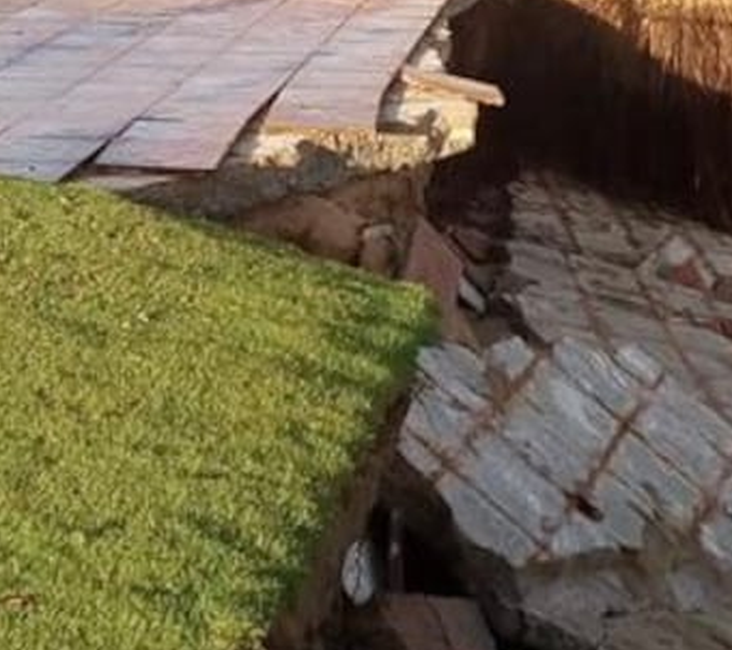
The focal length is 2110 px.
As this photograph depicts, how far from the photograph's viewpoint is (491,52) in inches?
442

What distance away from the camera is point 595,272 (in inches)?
389

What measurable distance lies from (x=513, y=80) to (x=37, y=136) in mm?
4579

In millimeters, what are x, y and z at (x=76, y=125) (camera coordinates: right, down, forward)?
(-1012, -695, 7362)

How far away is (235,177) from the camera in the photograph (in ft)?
22.3

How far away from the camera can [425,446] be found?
5925 mm

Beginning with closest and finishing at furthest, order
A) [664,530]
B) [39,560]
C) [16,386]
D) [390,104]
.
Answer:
[39,560] < [16,386] < [664,530] < [390,104]

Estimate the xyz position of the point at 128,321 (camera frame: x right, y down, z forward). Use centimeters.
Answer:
(-54, -1, 480)

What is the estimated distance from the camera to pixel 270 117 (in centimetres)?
741

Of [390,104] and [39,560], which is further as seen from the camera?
[390,104]

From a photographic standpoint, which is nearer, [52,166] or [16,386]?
[16,386]

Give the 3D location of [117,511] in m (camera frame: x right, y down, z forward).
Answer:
(-0.45, 0.34, 3.91)

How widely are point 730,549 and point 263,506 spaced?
3.06m

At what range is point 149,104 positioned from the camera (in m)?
7.74

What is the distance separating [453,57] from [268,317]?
18.0ft

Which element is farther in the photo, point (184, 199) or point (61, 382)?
point (184, 199)

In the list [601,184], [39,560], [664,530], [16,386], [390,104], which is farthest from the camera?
[601,184]

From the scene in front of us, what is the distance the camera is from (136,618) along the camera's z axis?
11.7 ft

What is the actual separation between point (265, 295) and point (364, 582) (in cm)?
72

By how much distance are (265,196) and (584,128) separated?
16.2ft

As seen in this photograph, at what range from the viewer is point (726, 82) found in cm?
1135

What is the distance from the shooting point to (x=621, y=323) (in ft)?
29.7

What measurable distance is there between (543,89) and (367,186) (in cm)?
438
